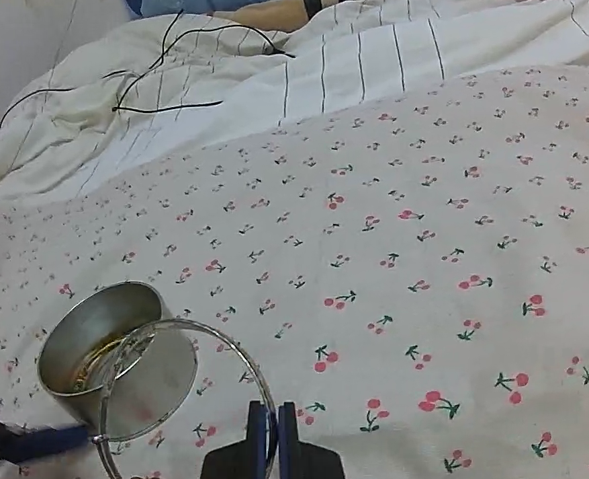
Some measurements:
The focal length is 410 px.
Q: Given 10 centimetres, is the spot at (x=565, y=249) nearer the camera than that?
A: no
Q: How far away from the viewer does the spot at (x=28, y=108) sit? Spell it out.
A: seventy-four centimetres
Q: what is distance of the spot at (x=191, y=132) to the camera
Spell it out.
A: fifty-eight centimetres
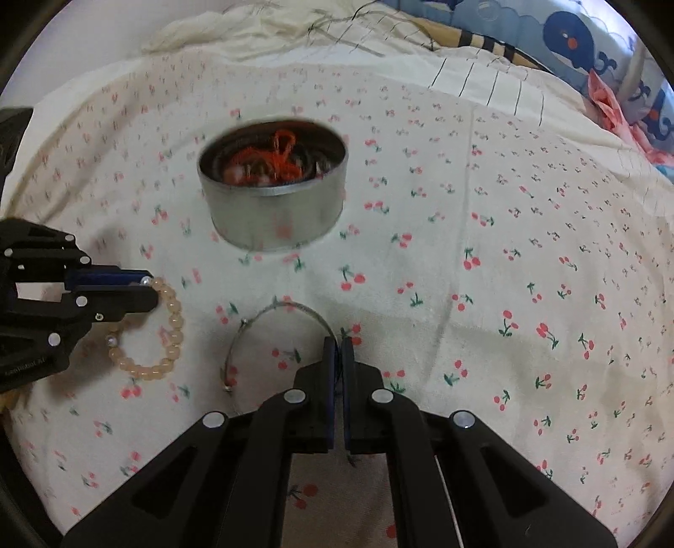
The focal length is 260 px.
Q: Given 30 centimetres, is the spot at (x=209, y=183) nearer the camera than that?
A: yes
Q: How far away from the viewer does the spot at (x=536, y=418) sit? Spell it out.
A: ten centimetres
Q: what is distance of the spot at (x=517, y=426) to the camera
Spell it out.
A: ten centimetres
